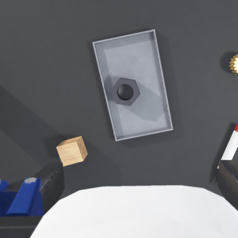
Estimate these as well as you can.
distance from the nut at (119,97) to the tray at (148,77)? Answer: 5.6 centimeters
How much distance separates the camera from the nut at (119,97)? Answer: 37.3 centimeters
Tell me how far into the scene the surface at (22,37) sits, measured from the camera. Answer: 39.2 centimeters
From where this photo was taken, how far away is the marker at (232,145)? Answer: 38.0 centimeters
how far away is the cube at (72,151) from the camera in this shot Answer: 38.7 centimeters
Please tell me the depth of the surface at (79,131) as seen from the camera. Answer: 41.4 centimeters
Give me the range from the camera to the tray at (148,77). Answer: 38.3 centimeters
Camera-to-surface at (215,15) range? Answer: 35.8 centimeters
